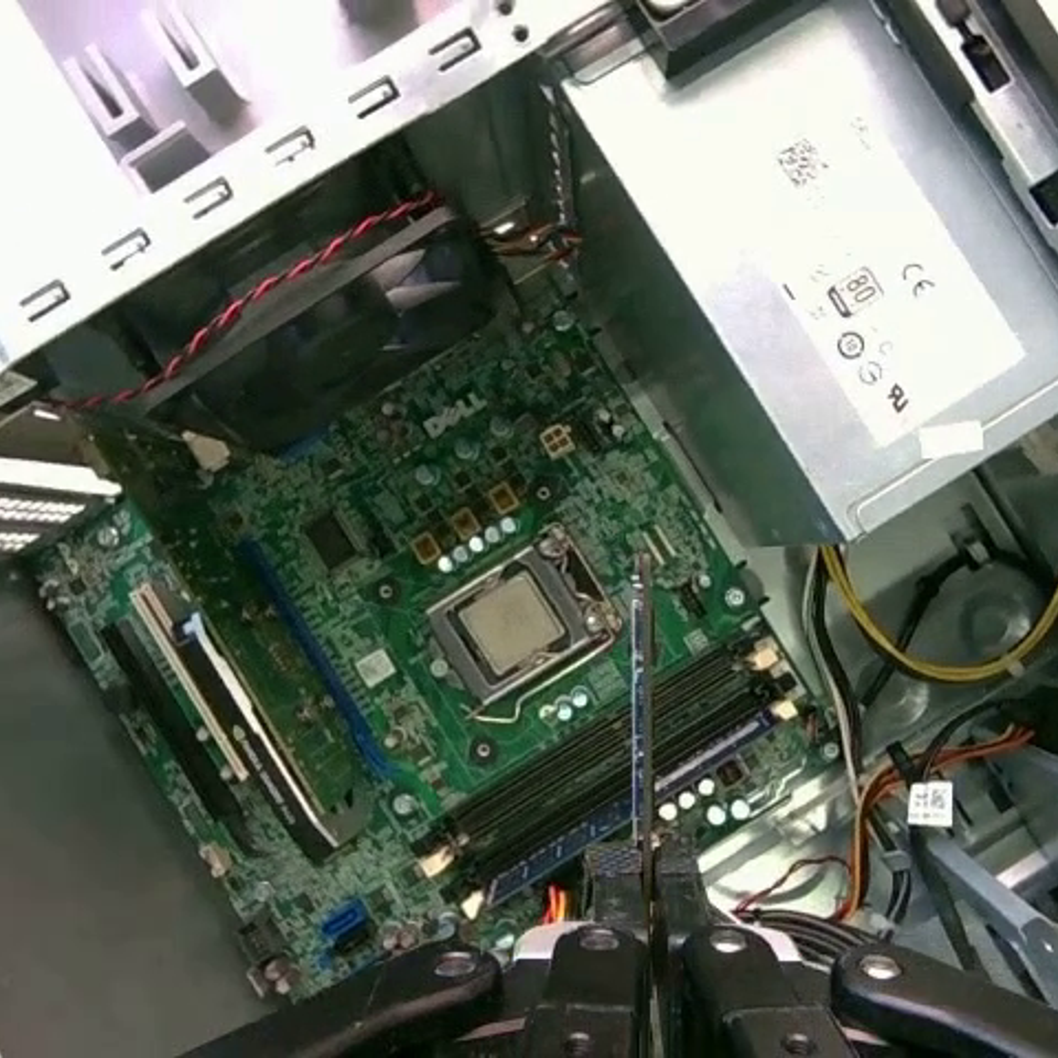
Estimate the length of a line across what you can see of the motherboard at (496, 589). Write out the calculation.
True span ≈ 24.4 cm
Endpoints: (148, 765), (689, 492)
Span in pixels = √((689 − 148)² + (765 − 492)²) = 606 px
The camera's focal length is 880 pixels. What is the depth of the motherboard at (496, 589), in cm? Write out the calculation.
Distance from the camera = focal length × true span / span in pixels = 880 × 24.4 / 606 = 35.4 cm
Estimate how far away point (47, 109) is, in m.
0.360
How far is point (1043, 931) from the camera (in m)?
0.219
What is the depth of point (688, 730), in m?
0.345
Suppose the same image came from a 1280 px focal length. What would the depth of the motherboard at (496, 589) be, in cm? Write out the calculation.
Distance from the camera = focal length × true span / span in pixels = 1280 × 24.4 / 606 = 51.5 cm
